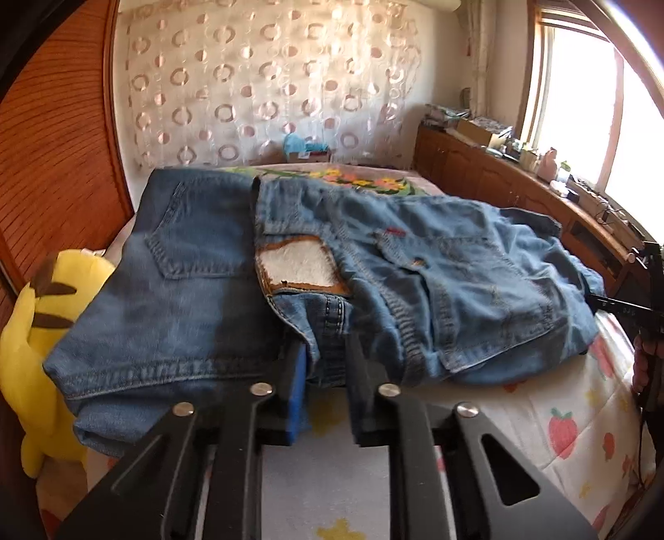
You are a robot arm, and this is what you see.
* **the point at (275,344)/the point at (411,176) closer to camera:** point at (275,344)
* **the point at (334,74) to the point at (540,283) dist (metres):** 1.89
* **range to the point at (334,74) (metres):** 1.39
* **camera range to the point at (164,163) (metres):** 1.46
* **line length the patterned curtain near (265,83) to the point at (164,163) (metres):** 0.91
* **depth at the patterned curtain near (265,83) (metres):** 1.33
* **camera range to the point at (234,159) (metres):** 1.64
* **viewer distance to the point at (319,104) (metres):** 1.55
